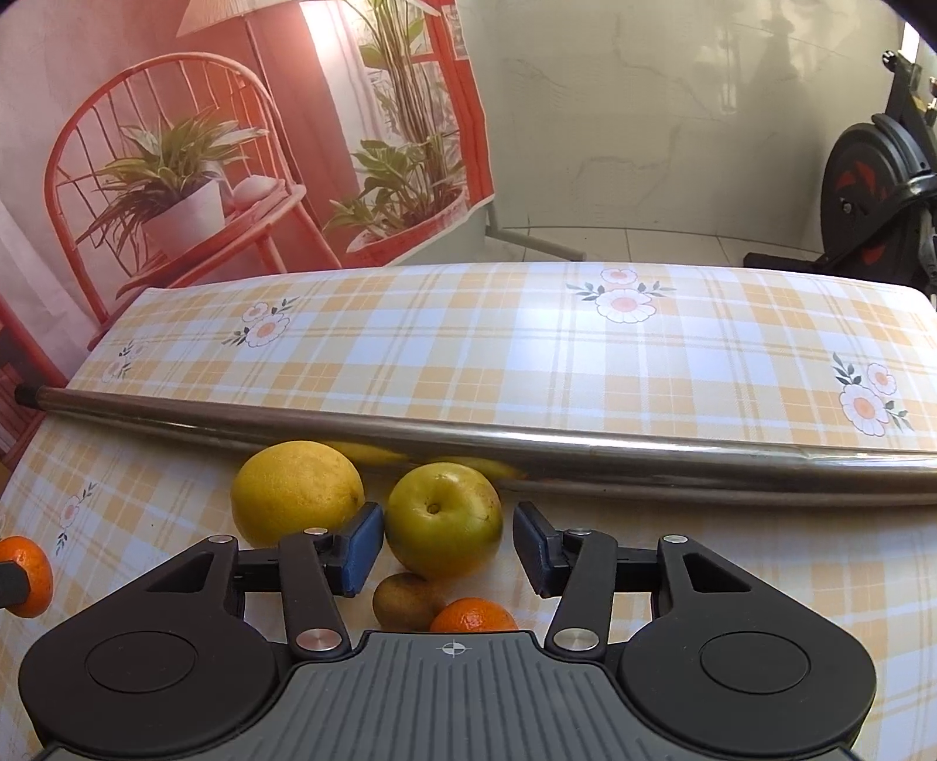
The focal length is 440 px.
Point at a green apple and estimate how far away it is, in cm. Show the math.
Position in the image: (444, 521)
Edges: (437, 462), (449, 577)
Span in pixels = sqrt((449 - 437)^2 + (577 - 462)^2) = 116 px
Actual span ≈ 4.3 cm
Depth = focal length * actual span / span in pixels = 440 * 4.3 / 116 = 16.3 cm
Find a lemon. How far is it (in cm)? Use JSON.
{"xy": [291, 487], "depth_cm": 16.3}
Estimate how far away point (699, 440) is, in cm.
16.0
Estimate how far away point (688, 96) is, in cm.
78.5
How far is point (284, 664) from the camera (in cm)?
5.2
